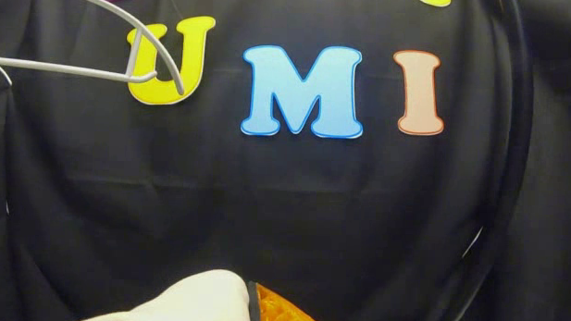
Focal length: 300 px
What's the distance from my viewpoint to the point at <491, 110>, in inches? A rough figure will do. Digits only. 30
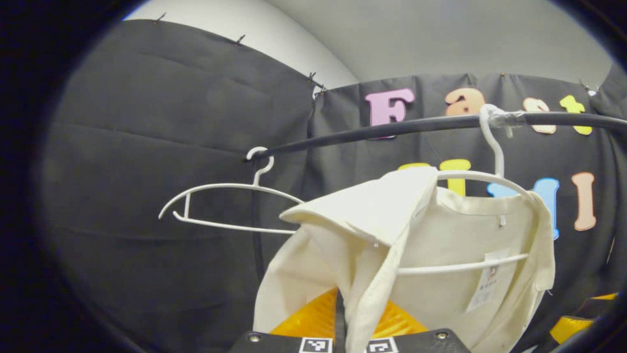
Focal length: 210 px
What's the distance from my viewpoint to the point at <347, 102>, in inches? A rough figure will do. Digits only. 50
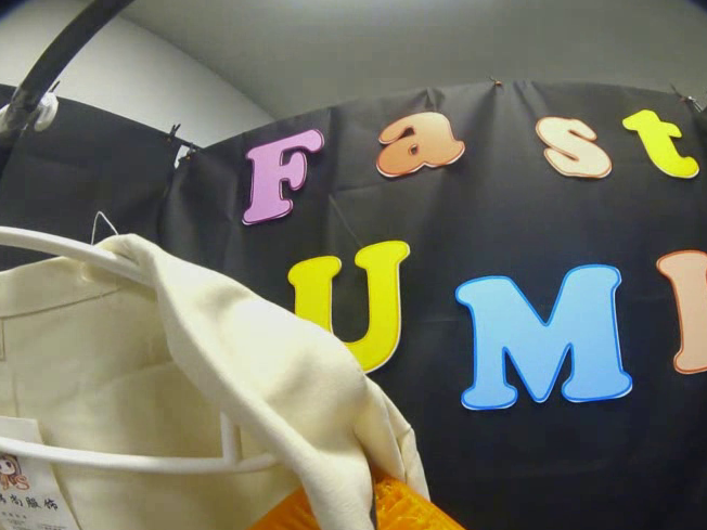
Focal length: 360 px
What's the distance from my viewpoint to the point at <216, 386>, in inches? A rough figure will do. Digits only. 3
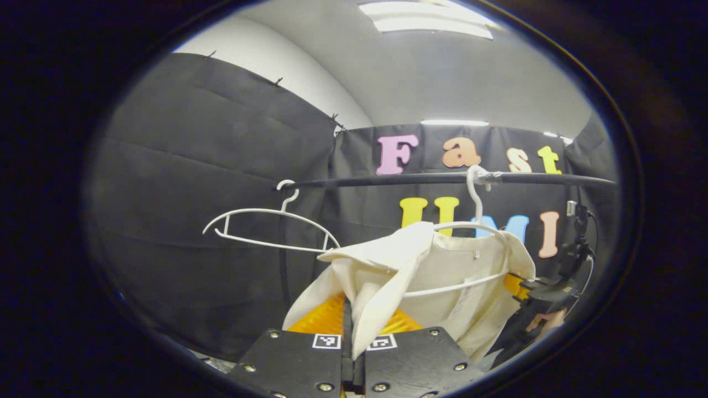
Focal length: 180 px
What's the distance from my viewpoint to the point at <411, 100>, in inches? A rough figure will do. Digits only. 80
